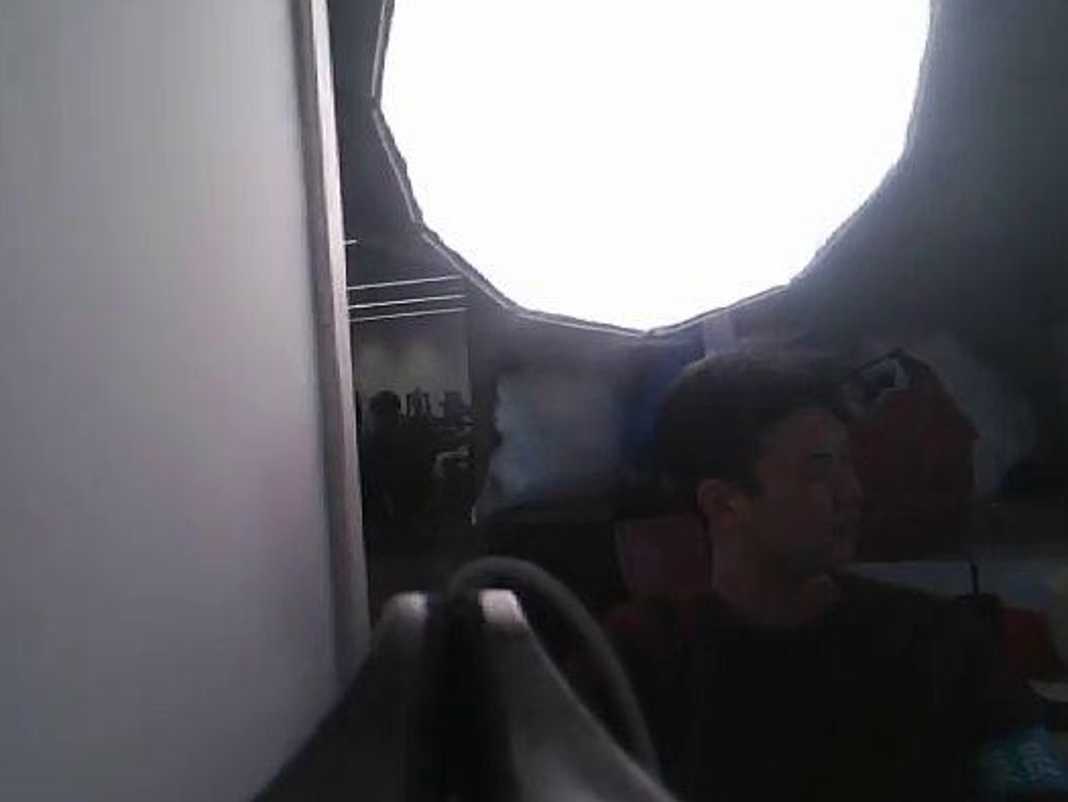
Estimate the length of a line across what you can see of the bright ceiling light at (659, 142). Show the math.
Actual span ≈ 79.5 cm
Edge pixels: (395, 142), (902, 142)
Span in the image = 902 − 395 = 507 px
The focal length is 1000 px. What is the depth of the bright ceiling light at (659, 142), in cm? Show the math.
Distance from the camera = focal length × actual span ÷ span in the image = 1000 × 79.5 ÷ 507 = 156.8 cm
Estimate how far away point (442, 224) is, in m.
1.762
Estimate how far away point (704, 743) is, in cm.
116.9
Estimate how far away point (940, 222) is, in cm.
346.8
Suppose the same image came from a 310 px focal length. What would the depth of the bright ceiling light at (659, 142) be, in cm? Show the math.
Distance from the camera = focal length × actual span ÷ span in the image = 310 × 79.5 ÷ 507 = 48.6 cm
